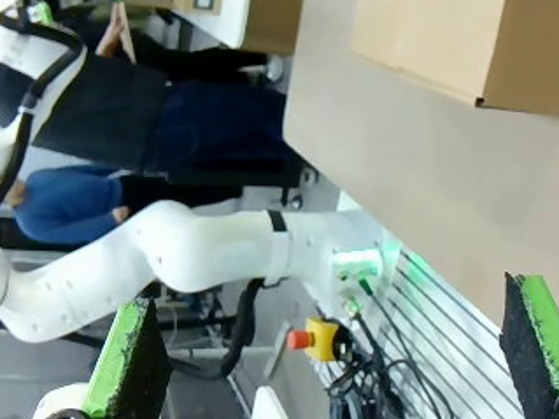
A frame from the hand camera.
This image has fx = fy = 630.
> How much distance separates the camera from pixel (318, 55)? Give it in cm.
About 100.7cm from the camera.
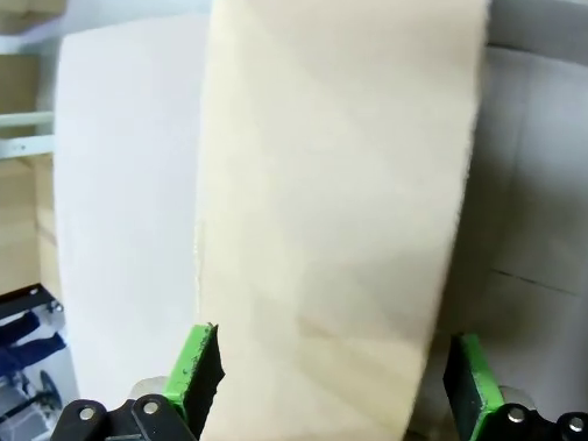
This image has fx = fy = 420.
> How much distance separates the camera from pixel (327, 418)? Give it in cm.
About 15.2cm from the camera.
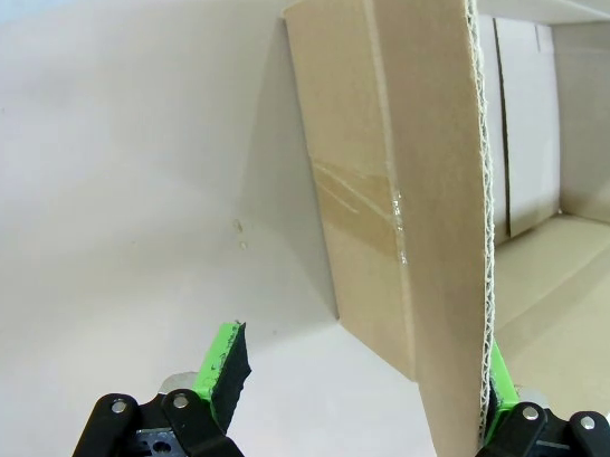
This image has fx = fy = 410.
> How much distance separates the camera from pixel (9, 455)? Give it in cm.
About 22.8cm from the camera.
